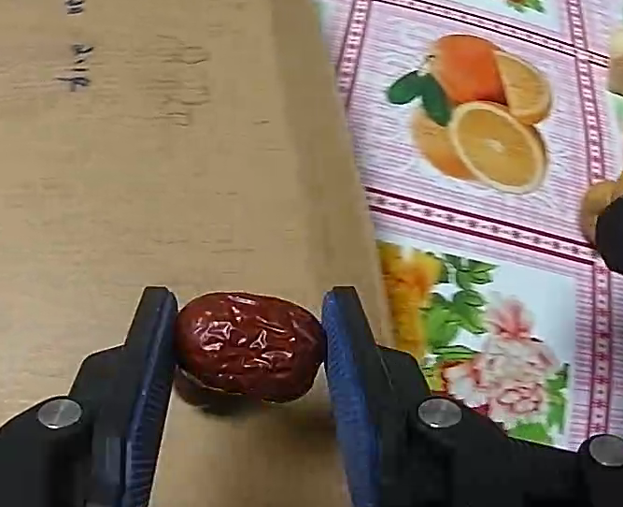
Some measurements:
Question: Please compare the wrinkled dark-red jujube at 249,347 and the shallow cardboard tray at 91,66 and say which is nearer to the camera.
Answer: Closer: the wrinkled dark-red jujube

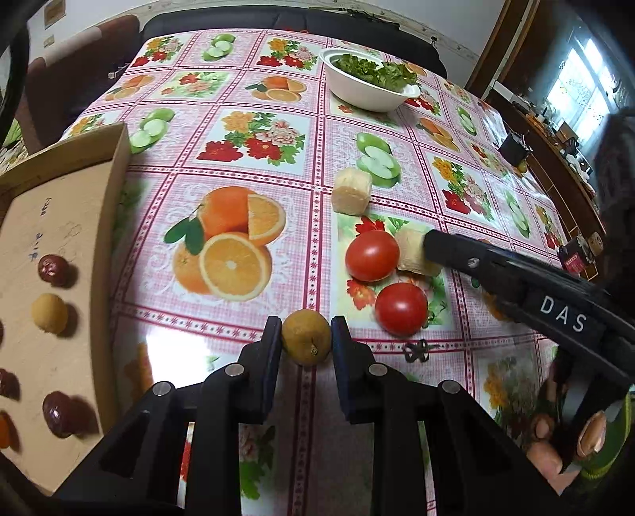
Question: Please compare the box at 114,166 and the table at 278,79 and say which is nearer to the camera.
Answer: Closer: the box

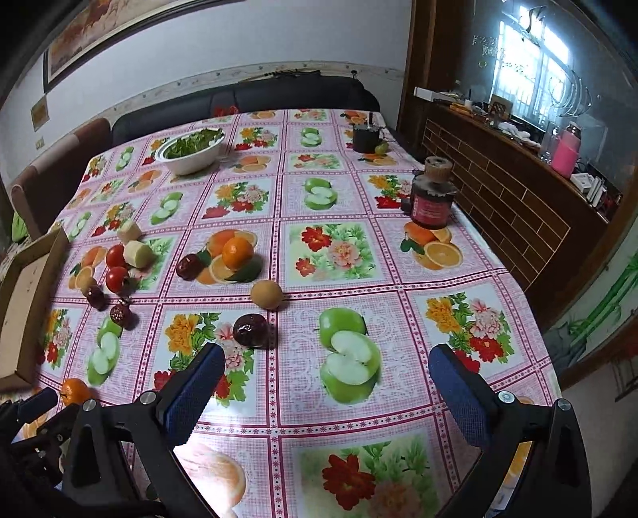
Question: Please compare point 495,155 and point 239,130 and say which is nearer to the camera.
Answer: Closer: point 239,130

